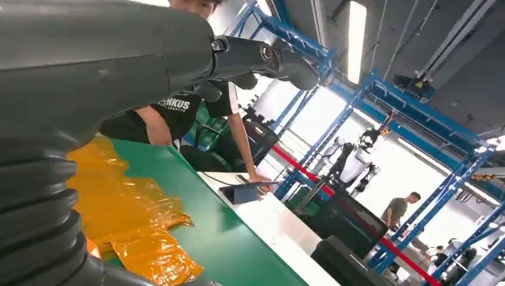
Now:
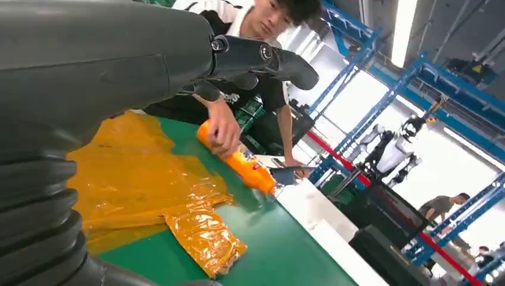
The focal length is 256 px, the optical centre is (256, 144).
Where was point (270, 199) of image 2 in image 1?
[231, 217]
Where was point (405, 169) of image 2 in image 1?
[365, 178]
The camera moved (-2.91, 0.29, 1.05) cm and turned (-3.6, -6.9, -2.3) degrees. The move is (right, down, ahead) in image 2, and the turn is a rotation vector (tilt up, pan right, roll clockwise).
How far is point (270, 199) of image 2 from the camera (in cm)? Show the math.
In image 1: (231, 217)
Lens distortion: small
Without the rotation = (231, 217) rotated by (3.6, 6.9, 2.3) degrees = (260, 199)
Parallax in x = 260 - 270 = -10 px
Pixels from centre = 260 - 256 = 4 px
Depth = (focal length * move right - pixels from centre * move ahead) / parallax = (256 * (-2.91) - 4 * 1.05) / (-10) = (-744.96 - 4.2) / (-10) = -749.16 / (-10) = 74.9 cm
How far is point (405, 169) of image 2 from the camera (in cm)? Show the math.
In image 1: (365, 178)
Lens distortion: small
Without the rotation = (365, 178) rotated by (3.6, 6.9, 2.3) degrees = (401, 169)
Parallax in x = 401 - 405 = -4 px, too small to triangulate
Depth ~ 239.5 cm
